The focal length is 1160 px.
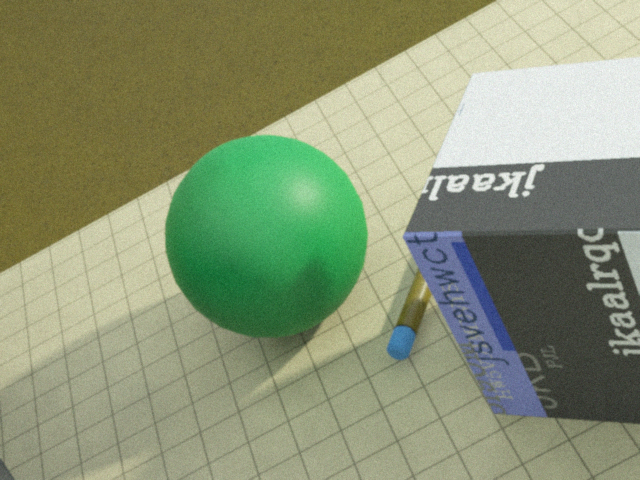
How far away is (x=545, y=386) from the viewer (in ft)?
1.042

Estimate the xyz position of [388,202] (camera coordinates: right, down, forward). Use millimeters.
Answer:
(25, -14, 427)

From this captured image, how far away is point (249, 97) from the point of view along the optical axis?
6.868ft

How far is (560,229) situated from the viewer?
0.269 m

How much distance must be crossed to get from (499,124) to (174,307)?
0.572ft

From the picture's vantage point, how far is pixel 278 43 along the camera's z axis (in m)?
2.188

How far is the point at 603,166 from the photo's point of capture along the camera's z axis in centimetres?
27.8

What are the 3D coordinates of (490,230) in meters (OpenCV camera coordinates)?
(0.041, -0.002, 0.278)

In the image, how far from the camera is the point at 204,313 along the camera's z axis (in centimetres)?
37.4

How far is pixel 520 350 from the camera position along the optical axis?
1.014 ft

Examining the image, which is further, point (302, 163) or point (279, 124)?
point (279, 124)

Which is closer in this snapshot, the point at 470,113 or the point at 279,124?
the point at 470,113

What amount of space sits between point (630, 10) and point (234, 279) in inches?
7.90

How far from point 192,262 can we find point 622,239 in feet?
0.482

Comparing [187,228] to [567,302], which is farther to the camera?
[187,228]

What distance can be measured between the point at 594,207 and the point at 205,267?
0.135m

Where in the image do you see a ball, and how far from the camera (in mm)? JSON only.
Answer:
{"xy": [266, 236], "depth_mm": 352}

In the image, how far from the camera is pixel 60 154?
2.232 m
